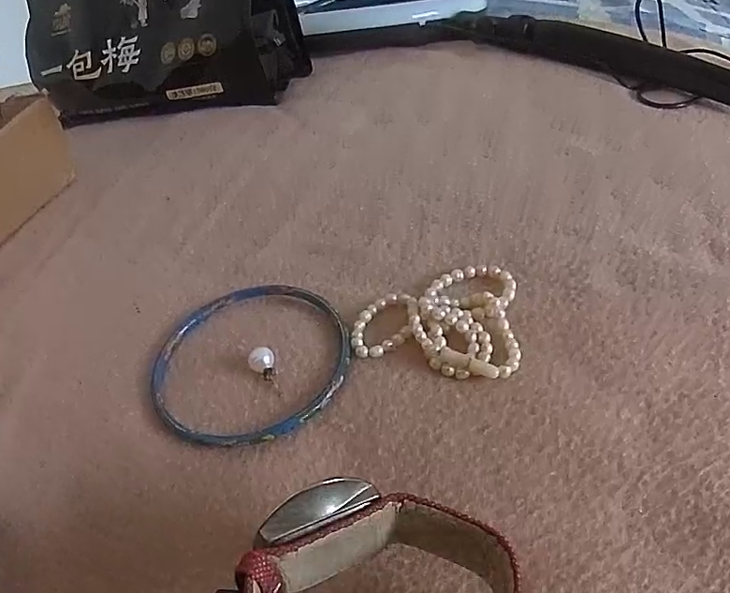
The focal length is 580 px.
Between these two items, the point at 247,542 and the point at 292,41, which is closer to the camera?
the point at 247,542

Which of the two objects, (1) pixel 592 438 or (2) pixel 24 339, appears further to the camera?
(2) pixel 24 339

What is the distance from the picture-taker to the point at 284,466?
0.161 metres

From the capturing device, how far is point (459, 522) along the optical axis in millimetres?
114

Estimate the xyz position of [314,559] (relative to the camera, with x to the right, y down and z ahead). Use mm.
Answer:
(-11, 54, 111)

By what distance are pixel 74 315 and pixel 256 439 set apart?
12.3 centimetres

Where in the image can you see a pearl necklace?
(453, 326)

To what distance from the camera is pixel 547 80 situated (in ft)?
1.196

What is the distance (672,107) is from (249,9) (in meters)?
0.274

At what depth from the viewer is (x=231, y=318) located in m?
0.211

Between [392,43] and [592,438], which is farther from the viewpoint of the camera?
[392,43]

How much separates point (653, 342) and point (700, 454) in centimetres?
4.5

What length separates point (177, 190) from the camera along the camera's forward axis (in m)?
0.301

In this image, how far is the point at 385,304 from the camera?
0.203 m

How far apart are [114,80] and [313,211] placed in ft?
0.857

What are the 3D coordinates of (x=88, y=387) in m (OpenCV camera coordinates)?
(-0.104, 0.029, 0.199)

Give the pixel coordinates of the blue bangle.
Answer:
(249, 365)

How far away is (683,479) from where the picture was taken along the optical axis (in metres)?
0.140

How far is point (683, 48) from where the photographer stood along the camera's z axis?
1.354 feet
